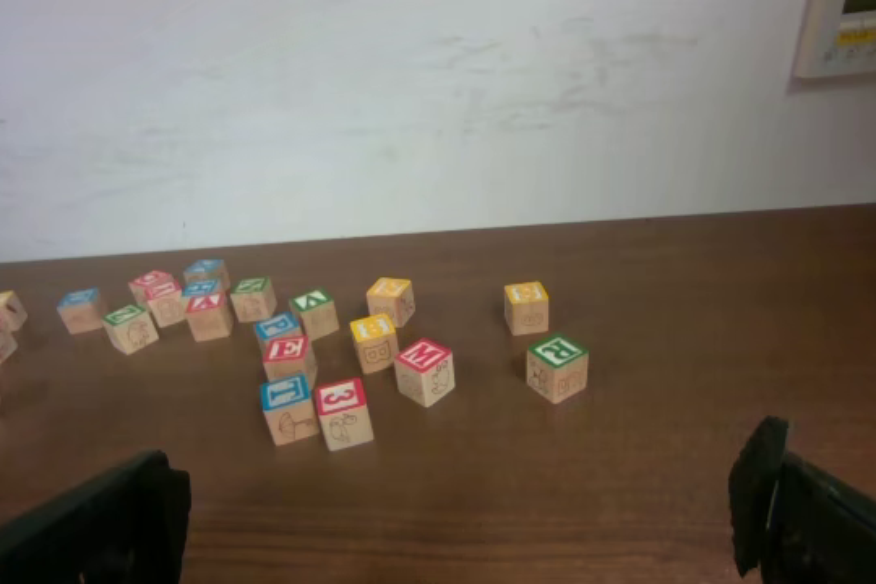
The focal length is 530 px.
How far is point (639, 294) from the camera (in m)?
0.464
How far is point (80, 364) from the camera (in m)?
0.452
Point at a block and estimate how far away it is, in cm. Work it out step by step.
Position in the image: (558, 357)
Endpoints: (554, 403), (559, 335)
Size in pixels = √((559 − 554)² + (403 − 335)²) = 68 px
Actual size ≈ 4.6 cm
Depth = focal length × actual size ÷ size in pixels = 530 × 4.6 ÷ 68 = 35.9 cm
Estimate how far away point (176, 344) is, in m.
0.466
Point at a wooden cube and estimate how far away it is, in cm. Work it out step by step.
Position in the image: (425, 375)
Endpoints: (421, 339), (427, 405)
Size in pixels = √((427 − 421)² + (405 − 339)²) = 66 px
Actual size ≈ 4.6 cm
Depth = focal length × actual size ÷ size in pixels = 530 × 4.6 ÷ 66 = 36.9 cm
